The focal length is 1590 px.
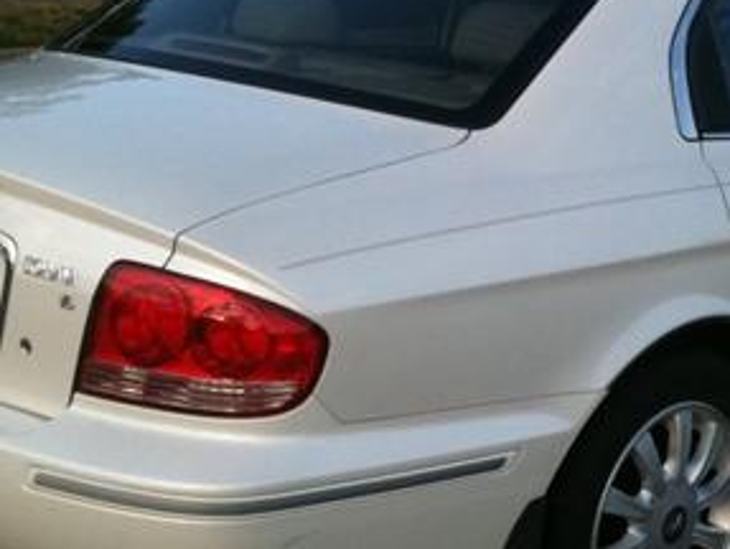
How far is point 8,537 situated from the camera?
8.72 feet

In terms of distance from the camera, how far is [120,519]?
251cm

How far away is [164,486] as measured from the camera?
2.48 m

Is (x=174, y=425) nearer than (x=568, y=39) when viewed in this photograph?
Yes

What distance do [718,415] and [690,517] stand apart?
0.21m

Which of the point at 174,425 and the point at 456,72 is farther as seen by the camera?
the point at 456,72

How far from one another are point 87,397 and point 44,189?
35cm

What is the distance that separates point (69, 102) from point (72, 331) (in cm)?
63

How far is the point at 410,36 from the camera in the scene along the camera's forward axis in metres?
3.20

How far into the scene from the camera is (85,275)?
102 inches

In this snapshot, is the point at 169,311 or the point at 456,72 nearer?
the point at 169,311

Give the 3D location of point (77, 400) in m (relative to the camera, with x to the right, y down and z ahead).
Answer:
(-0.46, 0.20, 2.61)

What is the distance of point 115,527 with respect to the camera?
2.52 m

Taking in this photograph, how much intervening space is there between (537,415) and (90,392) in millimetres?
740

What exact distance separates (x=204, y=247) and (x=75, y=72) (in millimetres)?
981

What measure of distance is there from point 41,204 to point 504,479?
35.0 inches

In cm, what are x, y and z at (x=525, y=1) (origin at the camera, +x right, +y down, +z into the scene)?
(32, -55, 314)

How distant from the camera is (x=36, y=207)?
2673mm

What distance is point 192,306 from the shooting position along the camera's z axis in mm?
2502

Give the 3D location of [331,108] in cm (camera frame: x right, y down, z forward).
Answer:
(-6, -31, 295)

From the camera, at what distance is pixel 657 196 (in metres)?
2.90
